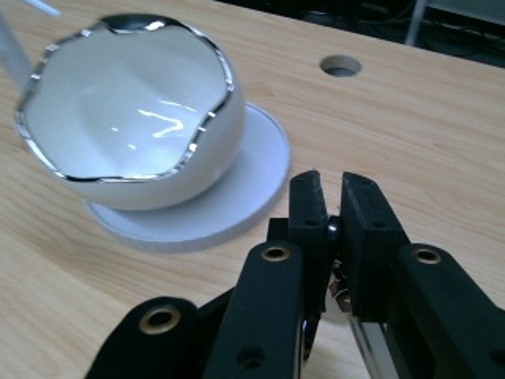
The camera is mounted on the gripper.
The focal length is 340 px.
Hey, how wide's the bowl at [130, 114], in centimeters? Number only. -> 13.8
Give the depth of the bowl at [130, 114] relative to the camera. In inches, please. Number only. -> 10.4
